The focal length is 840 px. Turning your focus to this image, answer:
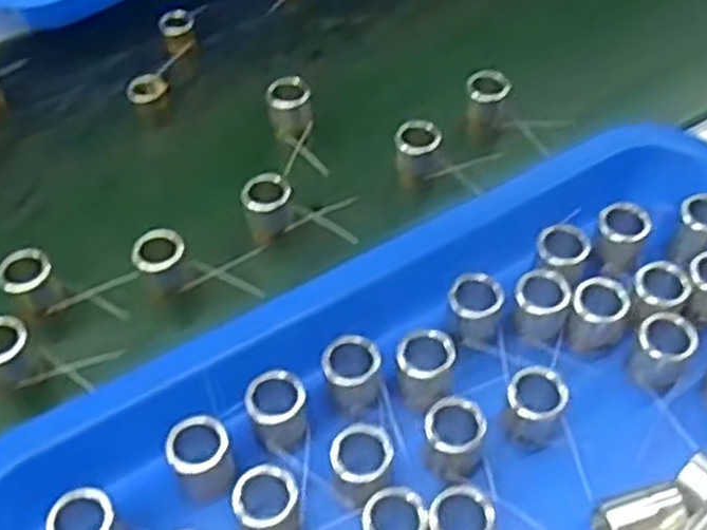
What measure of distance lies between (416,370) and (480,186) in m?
0.14

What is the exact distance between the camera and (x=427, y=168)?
43.9cm

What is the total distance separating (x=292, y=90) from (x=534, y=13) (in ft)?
0.62

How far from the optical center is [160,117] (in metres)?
0.48

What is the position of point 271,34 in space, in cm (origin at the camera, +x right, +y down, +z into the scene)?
(-5.2, -14.6, 53.7)

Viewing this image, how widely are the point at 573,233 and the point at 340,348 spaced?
0.391 feet

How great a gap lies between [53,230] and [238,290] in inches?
4.09

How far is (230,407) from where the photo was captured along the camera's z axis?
1.116ft

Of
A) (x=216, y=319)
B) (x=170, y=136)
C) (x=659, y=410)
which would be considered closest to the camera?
(x=659, y=410)

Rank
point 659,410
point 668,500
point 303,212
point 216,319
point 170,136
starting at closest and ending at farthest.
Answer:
point 668,500 → point 659,410 → point 216,319 → point 303,212 → point 170,136

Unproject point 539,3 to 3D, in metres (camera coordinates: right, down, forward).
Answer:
(0.123, -0.173, 0.554)

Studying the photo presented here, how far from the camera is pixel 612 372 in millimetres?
362

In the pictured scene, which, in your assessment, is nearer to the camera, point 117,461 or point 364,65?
point 117,461

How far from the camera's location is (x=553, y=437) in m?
0.34

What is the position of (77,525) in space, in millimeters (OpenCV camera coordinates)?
(-97, 92, 301)

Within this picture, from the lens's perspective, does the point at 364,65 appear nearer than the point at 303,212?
No

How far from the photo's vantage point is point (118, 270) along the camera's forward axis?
0.41 metres

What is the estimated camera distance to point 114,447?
32.7 centimetres

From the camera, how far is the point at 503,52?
0.53 m

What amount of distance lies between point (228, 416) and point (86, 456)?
5.5 centimetres

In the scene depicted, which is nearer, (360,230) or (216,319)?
(216,319)

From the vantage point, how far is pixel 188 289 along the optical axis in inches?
15.83

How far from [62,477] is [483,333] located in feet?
0.59
